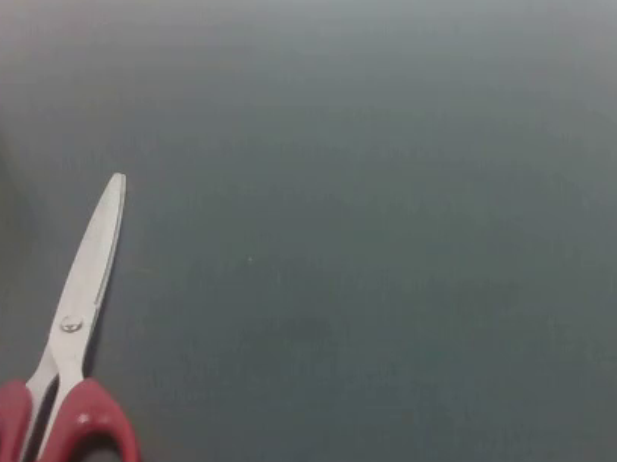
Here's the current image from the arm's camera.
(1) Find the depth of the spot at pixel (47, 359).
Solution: approx. 30.9 cm
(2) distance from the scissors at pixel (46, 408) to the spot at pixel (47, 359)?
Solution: approx. 2.1 cm
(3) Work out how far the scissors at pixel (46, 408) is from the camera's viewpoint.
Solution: approx. 29.3 cm
